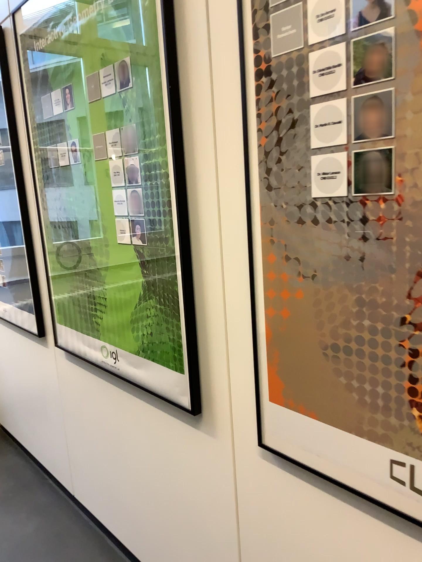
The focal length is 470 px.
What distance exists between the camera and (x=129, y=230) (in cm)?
137

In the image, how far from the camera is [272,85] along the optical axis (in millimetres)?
901

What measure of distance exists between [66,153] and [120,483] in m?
1.24

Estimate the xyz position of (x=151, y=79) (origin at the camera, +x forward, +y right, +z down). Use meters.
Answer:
(1.18, -0.15, -0.50)

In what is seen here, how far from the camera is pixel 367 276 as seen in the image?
815 mm

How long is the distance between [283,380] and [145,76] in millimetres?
826

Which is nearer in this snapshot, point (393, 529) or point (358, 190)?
point (358, 190)

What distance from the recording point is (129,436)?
1669mm

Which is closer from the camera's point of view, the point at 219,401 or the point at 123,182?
the point at 219,401

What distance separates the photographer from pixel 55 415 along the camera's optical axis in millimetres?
2213

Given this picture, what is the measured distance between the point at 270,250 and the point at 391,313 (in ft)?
0.95

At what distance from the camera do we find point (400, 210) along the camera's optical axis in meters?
0.75

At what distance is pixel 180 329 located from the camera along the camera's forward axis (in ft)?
4.08

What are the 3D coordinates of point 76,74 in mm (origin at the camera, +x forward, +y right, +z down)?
(1453, -414, -623)

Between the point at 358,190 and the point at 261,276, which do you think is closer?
the point at 358,190

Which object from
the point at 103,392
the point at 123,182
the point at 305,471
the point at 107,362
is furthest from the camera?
the point at 103,392

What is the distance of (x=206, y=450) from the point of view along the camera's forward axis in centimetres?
132

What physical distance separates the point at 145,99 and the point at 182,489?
1.16 meters

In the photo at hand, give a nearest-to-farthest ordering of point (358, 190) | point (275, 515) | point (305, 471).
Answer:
point (358, 190) → point (305, 471) → point (275, 515)

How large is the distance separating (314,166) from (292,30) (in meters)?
0.25

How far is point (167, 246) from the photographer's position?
126 cm

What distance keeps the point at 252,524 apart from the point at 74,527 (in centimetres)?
122

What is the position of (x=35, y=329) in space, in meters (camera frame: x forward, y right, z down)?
(2.17, -0.81, 0.25)
